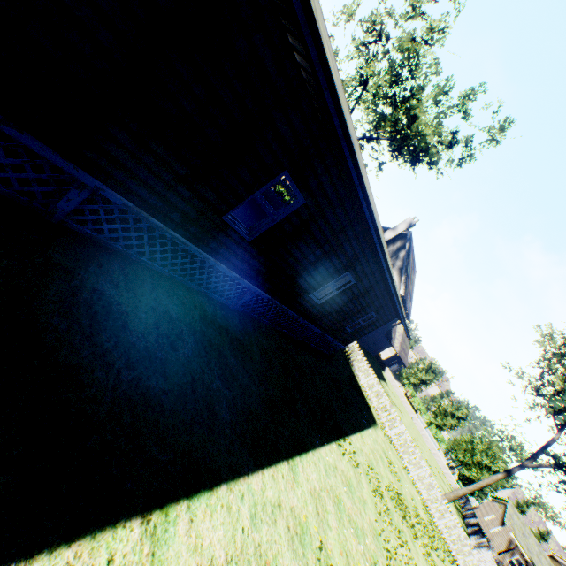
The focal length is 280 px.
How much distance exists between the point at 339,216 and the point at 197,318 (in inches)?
169

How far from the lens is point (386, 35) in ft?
81.7

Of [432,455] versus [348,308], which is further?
[432,455]

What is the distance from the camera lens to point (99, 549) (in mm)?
2811

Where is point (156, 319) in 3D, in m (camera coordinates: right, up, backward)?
(-2.43, -0.70, -5.42)

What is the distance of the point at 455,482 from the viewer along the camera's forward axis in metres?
37.8

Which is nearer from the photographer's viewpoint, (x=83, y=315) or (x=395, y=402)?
(x=83, y=315)

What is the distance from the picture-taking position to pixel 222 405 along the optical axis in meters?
5.71

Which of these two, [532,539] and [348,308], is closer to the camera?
[348,308]

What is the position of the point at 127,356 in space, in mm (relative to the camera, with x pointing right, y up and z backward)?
(-2402, -1143, -4379)

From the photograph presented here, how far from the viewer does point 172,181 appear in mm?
4789

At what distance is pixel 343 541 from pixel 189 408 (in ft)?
17.8

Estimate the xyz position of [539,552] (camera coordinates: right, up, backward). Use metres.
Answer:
(35.69, -37.41, -39.31)

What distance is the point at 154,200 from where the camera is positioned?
4.93 metres

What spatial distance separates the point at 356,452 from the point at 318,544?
6.09m

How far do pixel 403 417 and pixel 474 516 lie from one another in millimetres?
10478

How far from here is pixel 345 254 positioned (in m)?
8.66

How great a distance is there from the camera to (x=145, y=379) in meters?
4.43

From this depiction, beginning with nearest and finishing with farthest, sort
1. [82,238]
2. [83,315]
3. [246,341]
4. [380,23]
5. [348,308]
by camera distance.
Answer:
1. [83,315]
2. [82,238]
3. [246,341]
4. [348,308]
5. [380,23]

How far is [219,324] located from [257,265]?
1.84 metres

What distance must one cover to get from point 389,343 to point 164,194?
138 ft

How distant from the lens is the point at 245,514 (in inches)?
184

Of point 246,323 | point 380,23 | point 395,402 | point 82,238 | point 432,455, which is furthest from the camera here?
point 432,455
